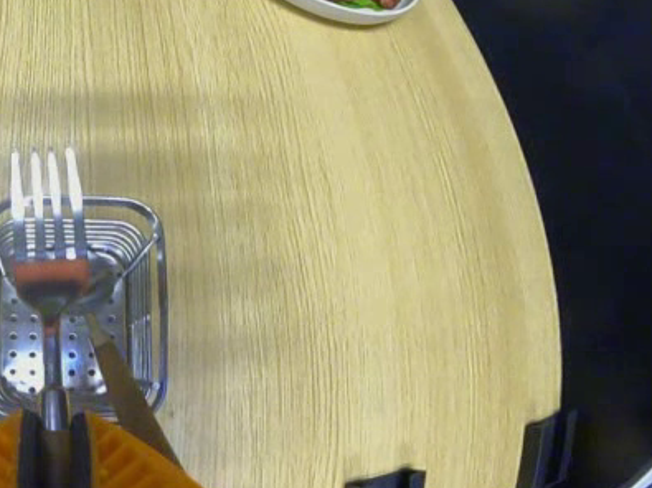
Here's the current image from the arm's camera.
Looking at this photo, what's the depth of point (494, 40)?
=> 37.1 inches from the camera.
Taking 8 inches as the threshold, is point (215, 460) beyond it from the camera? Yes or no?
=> yes
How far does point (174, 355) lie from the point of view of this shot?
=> I'd estimate 11.1 inches.
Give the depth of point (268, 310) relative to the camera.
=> The camera is 12.3 inches from point (268, 310).
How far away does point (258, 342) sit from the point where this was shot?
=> Close to 12.0 inches.
